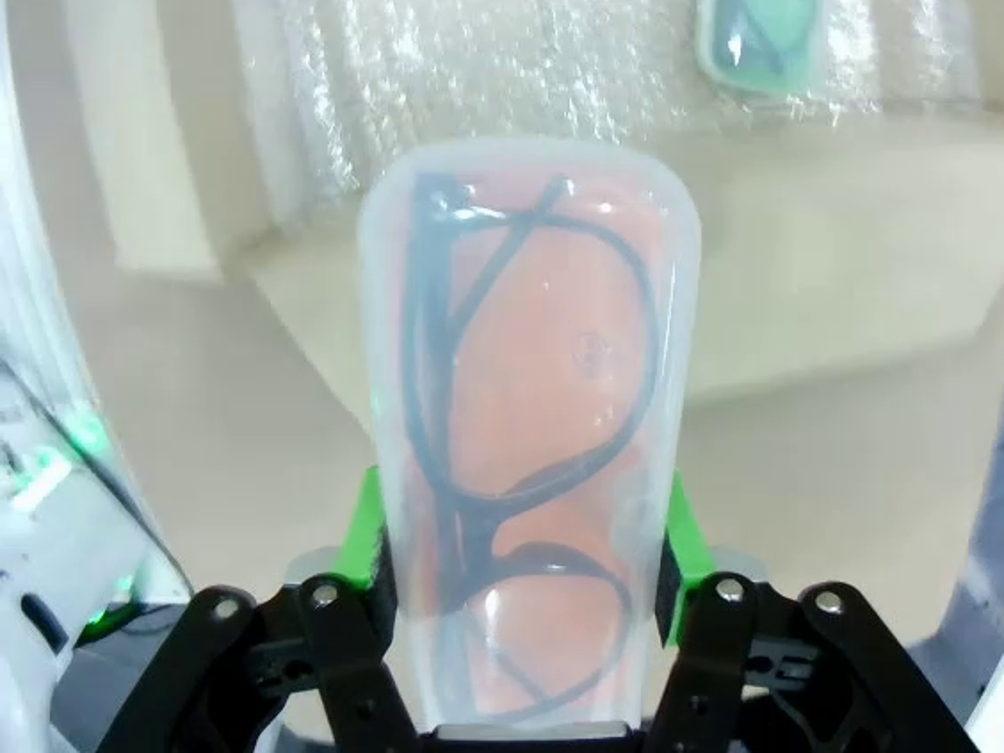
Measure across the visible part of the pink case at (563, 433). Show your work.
True span: about 5.8 cm
Endpoints: (376, 433), (677, 433)
Span in the image = 677 - 376 = 301 px
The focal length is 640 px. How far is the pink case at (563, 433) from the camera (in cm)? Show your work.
Distance = focal length * true span / span in the image = 640 * 5.8 / 301 = 12.3 cm
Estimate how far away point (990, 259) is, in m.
0.266
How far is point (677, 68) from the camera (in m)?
0.281
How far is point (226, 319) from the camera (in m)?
0.320
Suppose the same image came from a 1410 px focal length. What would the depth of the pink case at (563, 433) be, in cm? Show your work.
Distance = focal length * true span / span in the image = 1410 * 5.8 / 301 = 27.2 cm
